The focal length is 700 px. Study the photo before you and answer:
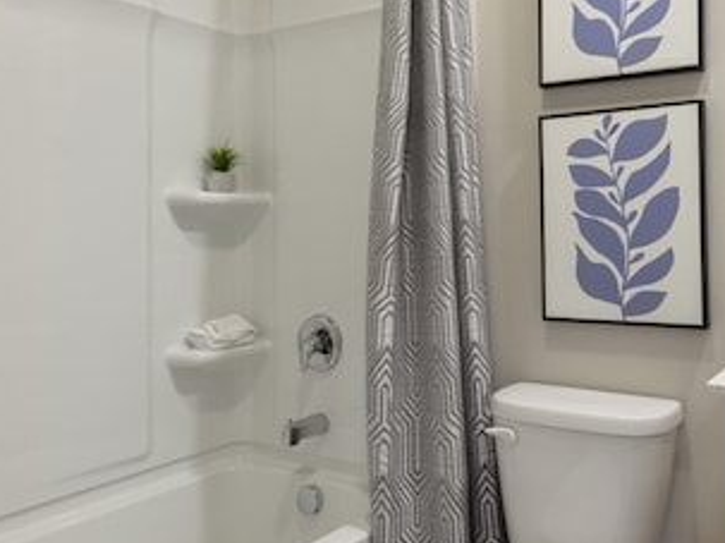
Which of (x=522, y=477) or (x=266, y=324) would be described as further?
(x=266, y=324)

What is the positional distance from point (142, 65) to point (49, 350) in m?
0.84

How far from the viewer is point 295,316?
7.81 feet

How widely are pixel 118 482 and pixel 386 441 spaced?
881 millimetres

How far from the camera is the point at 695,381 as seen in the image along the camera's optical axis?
4.99ft

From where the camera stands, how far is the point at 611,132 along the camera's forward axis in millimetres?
1596

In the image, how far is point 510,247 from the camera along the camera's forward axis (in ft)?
6.05

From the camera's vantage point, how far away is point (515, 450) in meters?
1.62

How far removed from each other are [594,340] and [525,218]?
366 mm

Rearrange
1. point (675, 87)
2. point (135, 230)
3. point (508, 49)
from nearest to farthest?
1. point (675, 87)
2. point (508, 49)
3. point (135, 230)

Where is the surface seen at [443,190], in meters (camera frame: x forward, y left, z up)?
(1.71, -0.21, 0.20)

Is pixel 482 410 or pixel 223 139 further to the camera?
pixel 223 139

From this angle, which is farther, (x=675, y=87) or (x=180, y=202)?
(x=180, y=202)

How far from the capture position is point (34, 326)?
2.06m

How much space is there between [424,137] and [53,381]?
117 cm

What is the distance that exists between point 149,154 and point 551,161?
4.01 feet

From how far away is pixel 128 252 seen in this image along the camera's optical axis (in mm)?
2234

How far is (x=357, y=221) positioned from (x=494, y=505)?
927 millimetres

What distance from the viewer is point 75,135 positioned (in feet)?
6.92

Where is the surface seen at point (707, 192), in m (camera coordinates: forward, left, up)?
(1.47, -0.78, 0.18)

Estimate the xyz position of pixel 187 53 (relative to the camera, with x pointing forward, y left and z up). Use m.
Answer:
(2.35, 0.52, 0.69)

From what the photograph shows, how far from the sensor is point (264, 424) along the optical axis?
2.45 metres

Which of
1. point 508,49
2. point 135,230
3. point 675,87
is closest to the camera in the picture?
point 675,87
